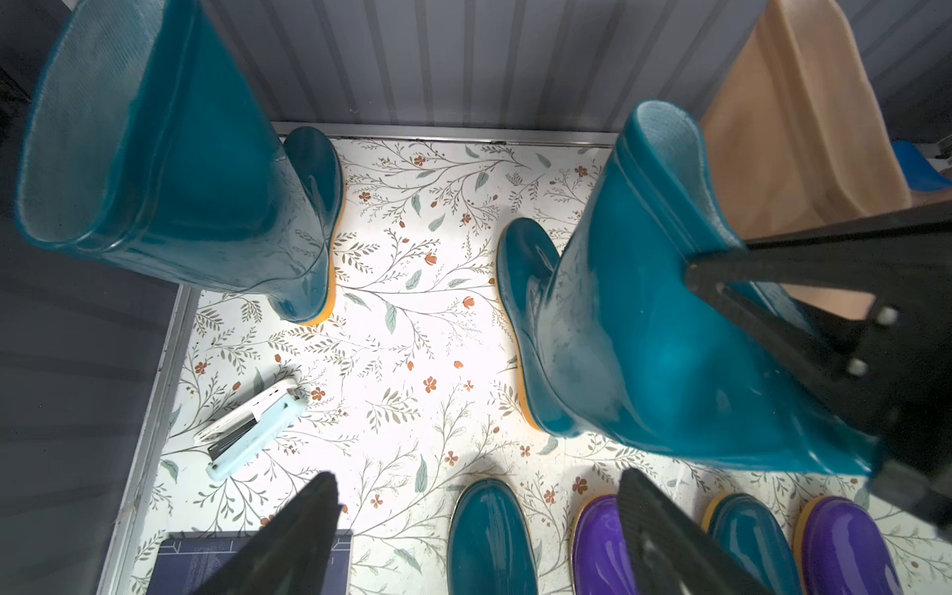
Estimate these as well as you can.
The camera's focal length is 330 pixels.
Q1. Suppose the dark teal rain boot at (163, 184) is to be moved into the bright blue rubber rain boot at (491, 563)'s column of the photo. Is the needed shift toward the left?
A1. no

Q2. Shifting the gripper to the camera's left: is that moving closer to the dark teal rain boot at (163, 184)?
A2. yes

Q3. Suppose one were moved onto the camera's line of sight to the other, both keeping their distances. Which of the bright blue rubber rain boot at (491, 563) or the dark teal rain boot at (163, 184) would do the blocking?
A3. the dark teal rain boot

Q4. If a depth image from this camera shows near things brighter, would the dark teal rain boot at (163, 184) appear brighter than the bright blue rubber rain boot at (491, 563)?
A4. yes

